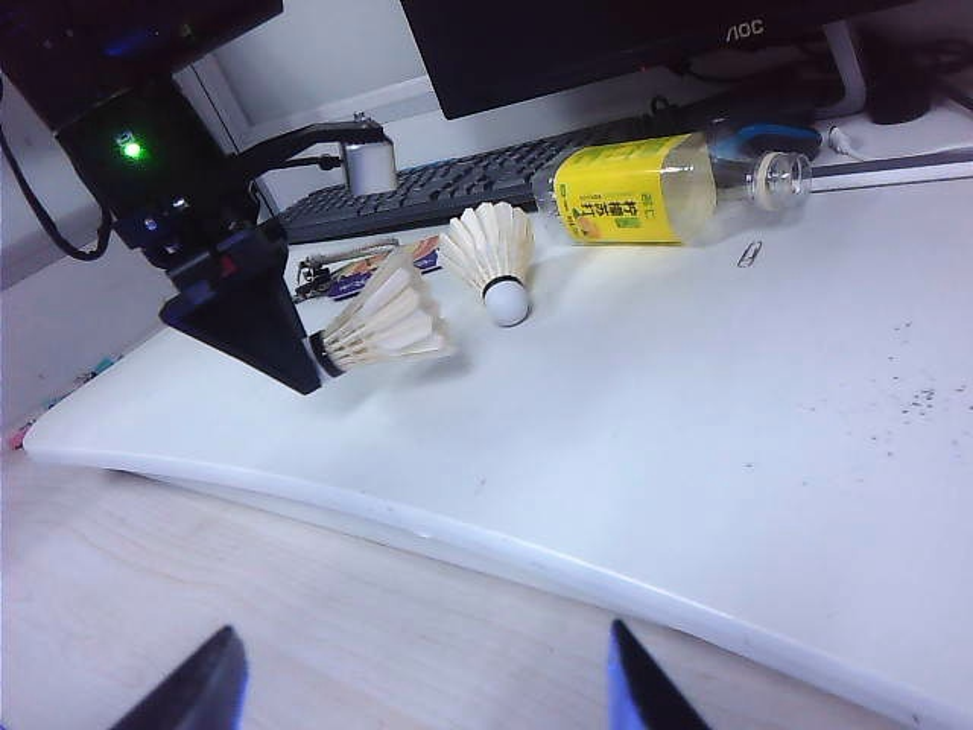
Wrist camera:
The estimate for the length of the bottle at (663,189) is 17.5 cm.
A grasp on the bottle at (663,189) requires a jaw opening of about 6.3 cm.
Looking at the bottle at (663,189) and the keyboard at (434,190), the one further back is the keyboard.
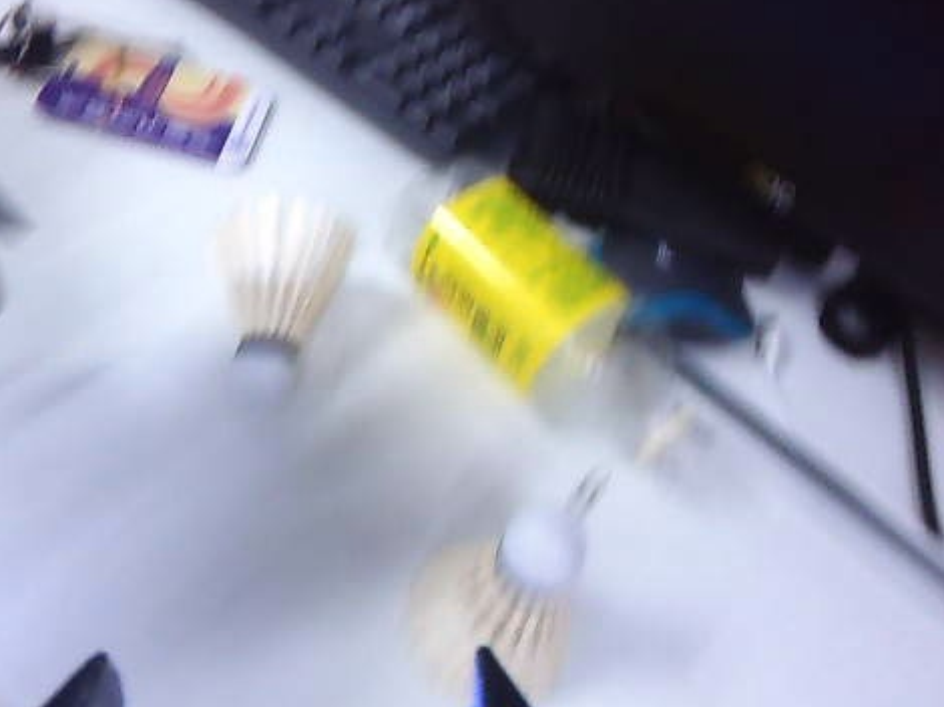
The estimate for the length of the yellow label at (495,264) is 8.2 cm.
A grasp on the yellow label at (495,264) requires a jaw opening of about 5.8 cm.
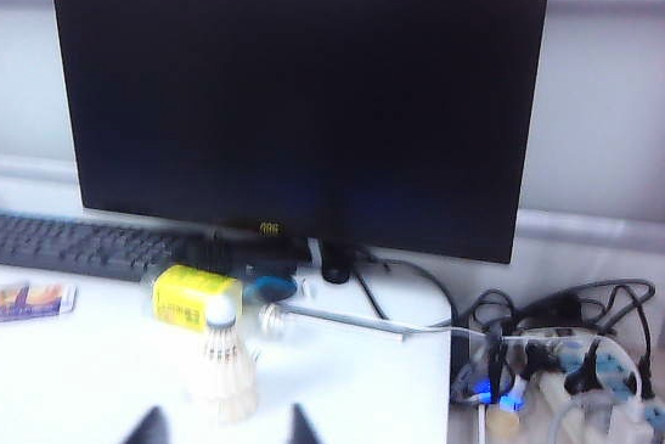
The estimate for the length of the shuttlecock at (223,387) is 11.3 cm.
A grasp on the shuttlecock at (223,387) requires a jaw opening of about 4.8 cm.
